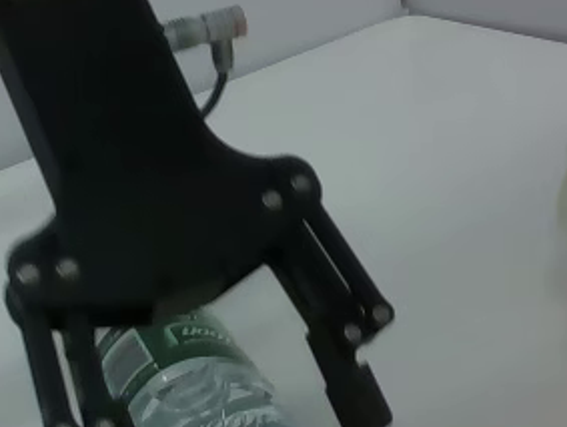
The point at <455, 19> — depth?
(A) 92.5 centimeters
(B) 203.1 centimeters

A

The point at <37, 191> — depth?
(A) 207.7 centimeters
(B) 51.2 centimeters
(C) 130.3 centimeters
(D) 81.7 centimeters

D

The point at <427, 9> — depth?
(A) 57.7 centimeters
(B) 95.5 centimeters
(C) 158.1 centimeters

B

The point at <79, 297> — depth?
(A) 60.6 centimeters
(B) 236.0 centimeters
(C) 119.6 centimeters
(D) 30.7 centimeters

D

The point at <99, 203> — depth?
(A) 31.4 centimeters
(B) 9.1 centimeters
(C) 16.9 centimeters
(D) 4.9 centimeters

A

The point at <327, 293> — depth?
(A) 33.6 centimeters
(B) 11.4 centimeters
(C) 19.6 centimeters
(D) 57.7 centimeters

A

